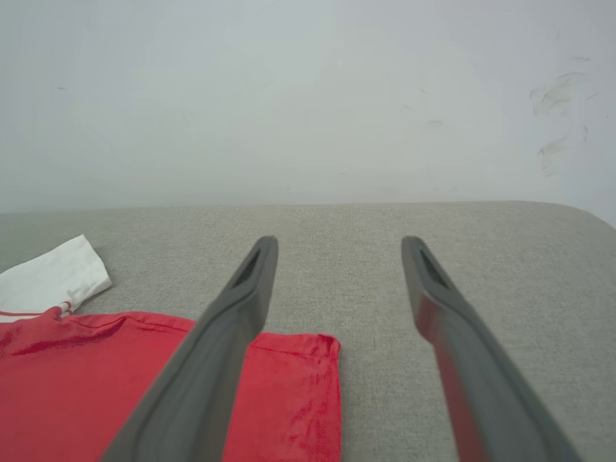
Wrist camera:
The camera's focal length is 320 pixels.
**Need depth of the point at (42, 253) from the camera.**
0.409 m.

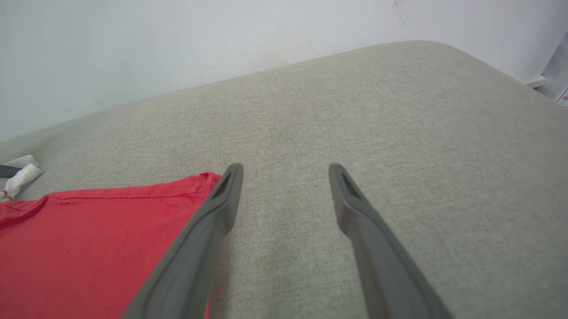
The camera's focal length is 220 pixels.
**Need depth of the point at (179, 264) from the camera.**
0.060 m.

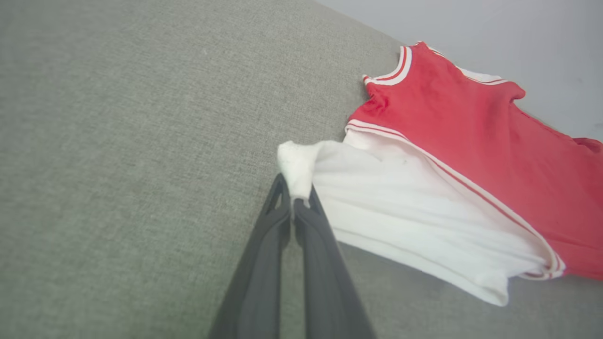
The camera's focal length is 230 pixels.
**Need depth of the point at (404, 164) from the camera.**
0.186 m.

